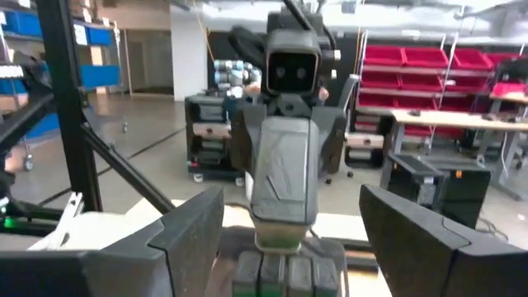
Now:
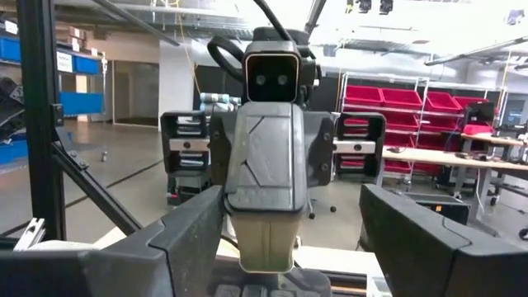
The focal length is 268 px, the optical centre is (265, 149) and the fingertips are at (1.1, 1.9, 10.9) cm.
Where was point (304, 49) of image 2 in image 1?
[324, 43]
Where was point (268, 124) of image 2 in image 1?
[288, 141]
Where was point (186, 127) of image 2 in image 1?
[207, 112]
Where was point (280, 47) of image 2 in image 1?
[301, 41]
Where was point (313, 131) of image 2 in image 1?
[326, 129]
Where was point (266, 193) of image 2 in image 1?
[284, 205]
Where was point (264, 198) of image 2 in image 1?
[282, 209]
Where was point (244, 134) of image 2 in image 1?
[267, 151]
